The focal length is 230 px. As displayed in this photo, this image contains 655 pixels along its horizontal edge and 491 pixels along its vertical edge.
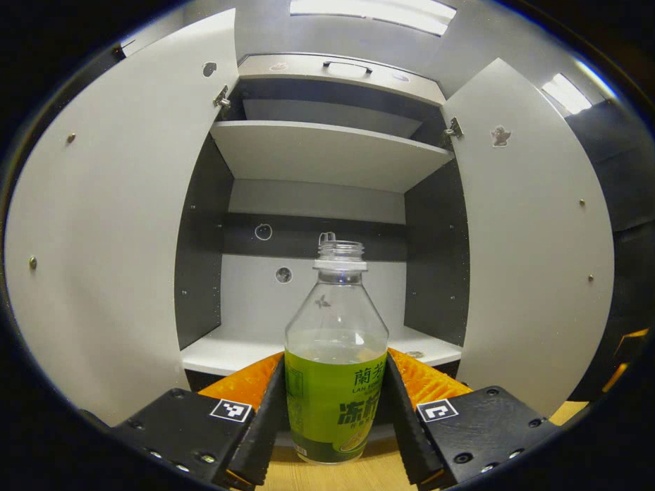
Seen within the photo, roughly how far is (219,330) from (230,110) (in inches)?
21.00

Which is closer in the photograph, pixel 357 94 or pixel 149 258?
pixel 149 258

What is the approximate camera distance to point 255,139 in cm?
36.3

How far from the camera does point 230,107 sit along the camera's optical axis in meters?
0.319

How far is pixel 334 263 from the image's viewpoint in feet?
0.388

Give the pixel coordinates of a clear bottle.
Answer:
(337, 375)

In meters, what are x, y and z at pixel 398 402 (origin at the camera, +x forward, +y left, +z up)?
(0.076, -0.032, -0.082)

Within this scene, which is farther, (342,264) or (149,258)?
(149,258)

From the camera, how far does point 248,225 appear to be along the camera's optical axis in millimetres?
508

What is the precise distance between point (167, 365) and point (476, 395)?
294 mm

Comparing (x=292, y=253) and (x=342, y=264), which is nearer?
(x=342, y=264)

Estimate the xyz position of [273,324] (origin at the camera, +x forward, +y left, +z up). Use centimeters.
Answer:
(50.1, 13.0, -21.4)

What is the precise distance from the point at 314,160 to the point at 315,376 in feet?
1.466

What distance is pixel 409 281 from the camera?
54.2cm

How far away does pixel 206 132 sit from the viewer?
10.66 inches

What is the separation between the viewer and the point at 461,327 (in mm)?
321

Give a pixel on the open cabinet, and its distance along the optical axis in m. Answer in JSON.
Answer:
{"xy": [323, 152], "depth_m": 0.414}

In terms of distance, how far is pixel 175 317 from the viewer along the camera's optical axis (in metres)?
0.226

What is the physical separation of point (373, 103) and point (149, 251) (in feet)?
1.712
